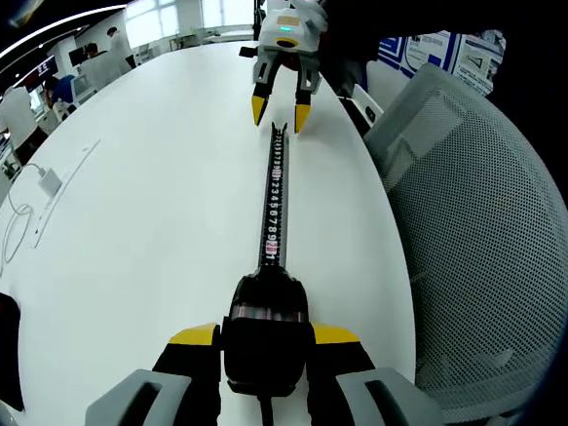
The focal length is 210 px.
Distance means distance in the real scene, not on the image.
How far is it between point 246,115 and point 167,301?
0.337 m

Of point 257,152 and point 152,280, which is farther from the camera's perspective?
point 257,152

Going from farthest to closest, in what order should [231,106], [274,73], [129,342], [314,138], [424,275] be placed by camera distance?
[231,106]
[314,138]
[274,73]
[424,275]
[129,342]

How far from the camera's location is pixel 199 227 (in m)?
0.212

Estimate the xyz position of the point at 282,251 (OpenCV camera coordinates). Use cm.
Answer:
(-0.2, 3.8, 20.0)

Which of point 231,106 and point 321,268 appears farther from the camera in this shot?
point 231,106

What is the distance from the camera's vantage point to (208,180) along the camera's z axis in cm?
25.3

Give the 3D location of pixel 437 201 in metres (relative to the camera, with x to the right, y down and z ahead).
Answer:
(0.197, -0.018, 0.210)

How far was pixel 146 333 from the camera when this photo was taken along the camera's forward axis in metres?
0.139

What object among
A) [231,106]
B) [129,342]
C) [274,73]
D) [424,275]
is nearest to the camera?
[129,342]

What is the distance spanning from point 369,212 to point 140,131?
45.1 centimetres

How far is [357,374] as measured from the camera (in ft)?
0.173

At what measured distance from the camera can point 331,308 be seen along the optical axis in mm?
172

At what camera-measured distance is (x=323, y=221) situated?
228 millimetres

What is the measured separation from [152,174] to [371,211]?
12.17 inches

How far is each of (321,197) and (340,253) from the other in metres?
0.075

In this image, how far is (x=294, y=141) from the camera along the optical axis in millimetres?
313

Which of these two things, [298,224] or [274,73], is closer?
[298,224]

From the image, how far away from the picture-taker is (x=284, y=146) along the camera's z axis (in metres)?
0.298

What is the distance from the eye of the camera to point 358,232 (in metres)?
0.223

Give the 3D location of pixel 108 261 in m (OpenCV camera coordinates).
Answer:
(-0.208, 0.055, 0.175)

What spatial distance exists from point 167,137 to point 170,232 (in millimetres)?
209

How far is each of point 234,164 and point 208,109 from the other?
203mm
